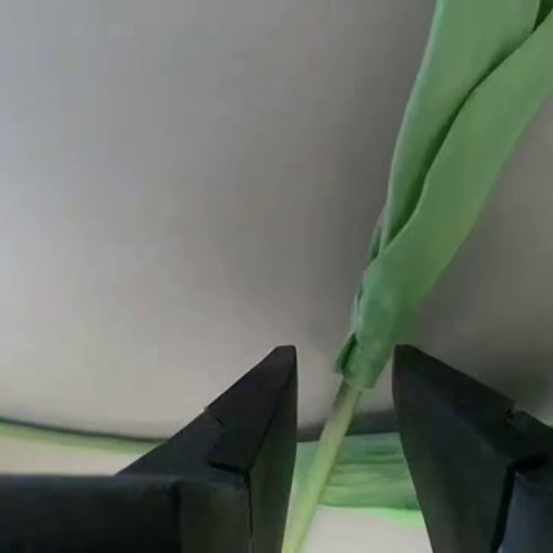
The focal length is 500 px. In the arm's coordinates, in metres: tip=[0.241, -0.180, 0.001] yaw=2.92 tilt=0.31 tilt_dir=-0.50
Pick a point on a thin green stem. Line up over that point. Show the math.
Thin green stem: at (321, 460)
Going straight down, the gripper lands at: (357, 364)
Gap right in the picture ≈ -0.008 m
Gap up in the picture ≈ -0.027 m
Picture right, in the arm's axes = (cos(yaw), sin(yaw)) = (cos(2.92), sin(2.92)) = (-0.976, 0.220)
Picture up, in the arm's axes = (-sin(yaw), cos(yaw)) = (-0.220, -0.976)
Move = gap right × picture right + gap up × picture up = -0.008 × (-0.976, 0.220) + (-0.027) × (-0.220, -0.976) = (0.014, 0.025) m
Target = tip + move = (0.241, -0.180) + (0.014, 0.025) = (0.255, -0.155) m
Distance to move = √(0.014² + 0.025²) = 0.029 m
Lined up before the move (within 0.02 m)? 0.029 ≥ 0.02, so no
